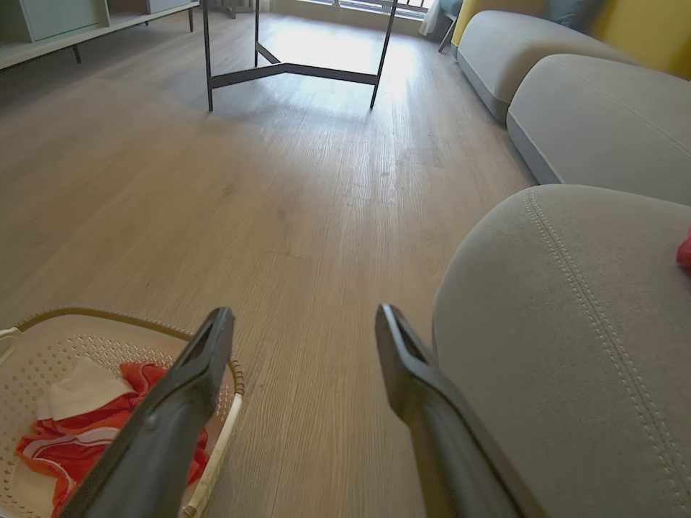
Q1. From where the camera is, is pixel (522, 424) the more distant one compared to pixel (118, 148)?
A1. no

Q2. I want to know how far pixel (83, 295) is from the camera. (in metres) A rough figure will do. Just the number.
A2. 0.61

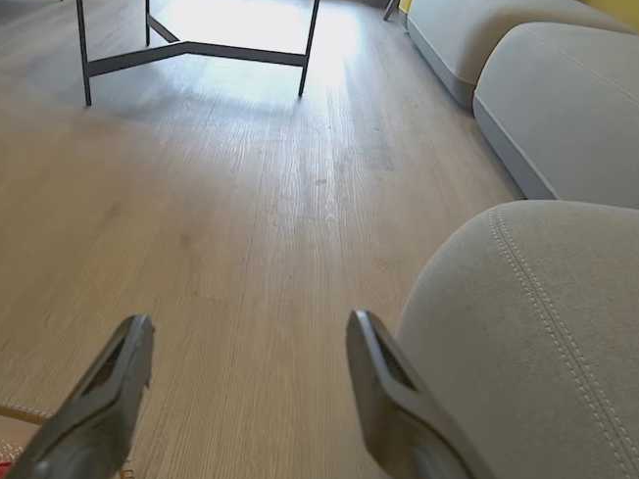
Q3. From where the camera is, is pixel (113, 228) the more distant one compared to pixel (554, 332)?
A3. yes

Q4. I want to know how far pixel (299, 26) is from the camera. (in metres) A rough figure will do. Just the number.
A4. 2.49

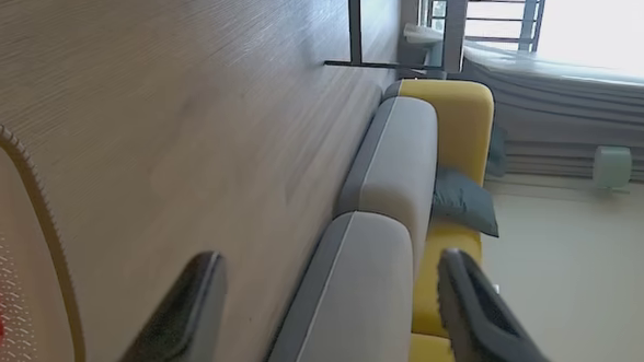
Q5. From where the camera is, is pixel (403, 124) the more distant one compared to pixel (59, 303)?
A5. yes

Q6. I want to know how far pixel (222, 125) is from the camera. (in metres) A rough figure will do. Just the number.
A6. 1.12

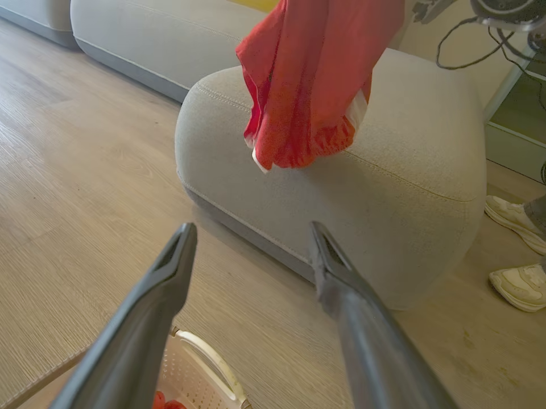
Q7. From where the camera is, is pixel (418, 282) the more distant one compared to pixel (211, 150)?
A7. no

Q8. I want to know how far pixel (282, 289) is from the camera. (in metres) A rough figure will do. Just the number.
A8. 0.62

